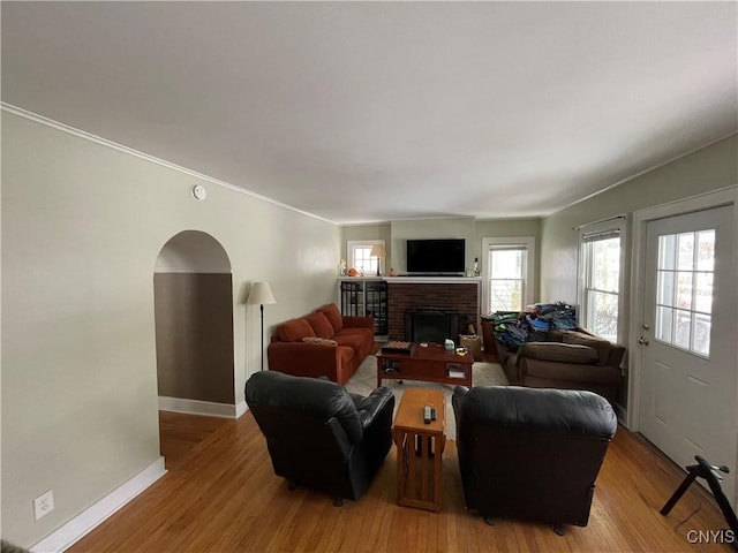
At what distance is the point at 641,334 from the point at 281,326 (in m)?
3.80

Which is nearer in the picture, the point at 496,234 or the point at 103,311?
the point at 103,311

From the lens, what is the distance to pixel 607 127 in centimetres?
195

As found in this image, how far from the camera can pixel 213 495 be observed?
2.24 metres

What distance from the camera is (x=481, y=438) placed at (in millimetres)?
1740

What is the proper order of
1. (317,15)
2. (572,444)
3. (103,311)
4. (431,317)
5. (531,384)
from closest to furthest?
(317,15), (572,444), (103,311), (531,384), (431,317)

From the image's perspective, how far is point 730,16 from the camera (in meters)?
1.06

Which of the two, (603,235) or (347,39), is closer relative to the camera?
(347,39)

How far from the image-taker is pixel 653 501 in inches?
84.0

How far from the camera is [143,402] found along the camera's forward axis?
93.6 inches

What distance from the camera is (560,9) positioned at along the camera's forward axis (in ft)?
3.35

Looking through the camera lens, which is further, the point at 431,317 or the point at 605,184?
the point at 431,317

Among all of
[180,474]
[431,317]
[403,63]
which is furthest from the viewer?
[431,317]

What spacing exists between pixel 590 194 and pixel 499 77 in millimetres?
3296

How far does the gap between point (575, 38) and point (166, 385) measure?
14.6ft

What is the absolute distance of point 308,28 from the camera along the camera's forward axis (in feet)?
3.62

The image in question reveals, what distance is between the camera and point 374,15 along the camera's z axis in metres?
1.05

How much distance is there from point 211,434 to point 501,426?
2.73 metres

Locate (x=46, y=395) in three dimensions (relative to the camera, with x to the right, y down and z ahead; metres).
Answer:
(-1.81, 0.67, 1.77)

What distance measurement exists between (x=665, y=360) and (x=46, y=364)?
4.40 meters

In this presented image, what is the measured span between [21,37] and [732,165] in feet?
12.2

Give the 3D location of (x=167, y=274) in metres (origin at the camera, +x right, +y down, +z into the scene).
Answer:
(-2.25, -0.02, 3.52)

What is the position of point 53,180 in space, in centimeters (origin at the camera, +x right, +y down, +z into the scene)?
(-180, -55, 180)
